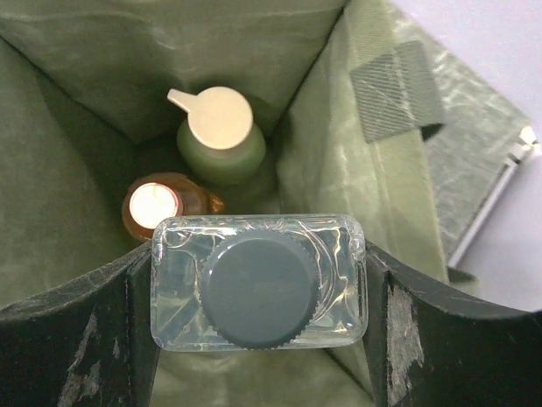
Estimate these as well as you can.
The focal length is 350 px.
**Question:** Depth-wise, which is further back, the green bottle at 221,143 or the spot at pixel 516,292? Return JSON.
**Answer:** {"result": "spot at pixel 516,292"}

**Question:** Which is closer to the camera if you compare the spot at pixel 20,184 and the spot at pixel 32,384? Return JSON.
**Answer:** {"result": "spot at pixel 32,384"}

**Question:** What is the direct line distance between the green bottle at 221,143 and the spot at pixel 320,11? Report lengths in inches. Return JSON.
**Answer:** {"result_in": 4.5}

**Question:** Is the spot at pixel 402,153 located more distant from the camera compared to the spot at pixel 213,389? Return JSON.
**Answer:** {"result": false}

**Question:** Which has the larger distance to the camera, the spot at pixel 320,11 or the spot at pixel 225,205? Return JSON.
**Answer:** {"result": "spot at pixel 225,205"}

